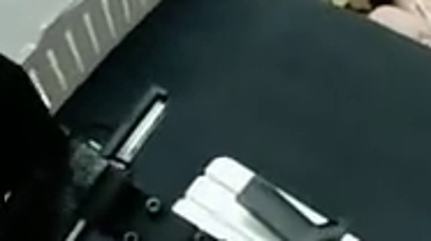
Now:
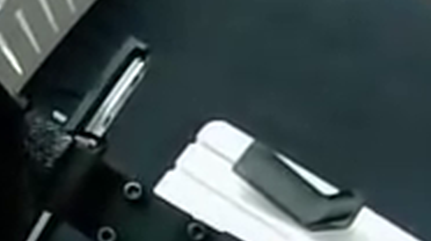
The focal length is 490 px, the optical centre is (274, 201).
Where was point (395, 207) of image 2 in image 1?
[376, 235]
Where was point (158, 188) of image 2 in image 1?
[174, 207]
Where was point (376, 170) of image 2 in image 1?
[362, 202]
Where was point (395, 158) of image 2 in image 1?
[380, 193]
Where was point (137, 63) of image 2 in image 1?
[159, 105]
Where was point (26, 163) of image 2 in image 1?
[71, 179]
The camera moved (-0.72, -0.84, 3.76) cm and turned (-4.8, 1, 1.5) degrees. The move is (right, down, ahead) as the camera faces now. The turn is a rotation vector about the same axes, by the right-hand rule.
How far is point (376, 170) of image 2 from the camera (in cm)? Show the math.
Match in image 1: (362, 202)
Lens distortion: small
Corrected for the turn = (362, 202) rotated by (4.8, -1, -1.5) degrees = (353, 159)
Disparity in x = 353 - 376 = -23 px
Pixels from centre = 353 - 274 = 79 px
Depth = (focal length * move right - pixels from centre * move ahead) / disparity = (490 * (-0.72) - 79 * 3.76) / (-23) = (-352.8 - 297.04) / (-23) = -649.84 / (-23) = 28.3 cm
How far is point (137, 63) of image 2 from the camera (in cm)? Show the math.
Match in image 1: (159, 105)
Lens distortion: too large to triangulate
Estimated depth ≈ 13.6 cm
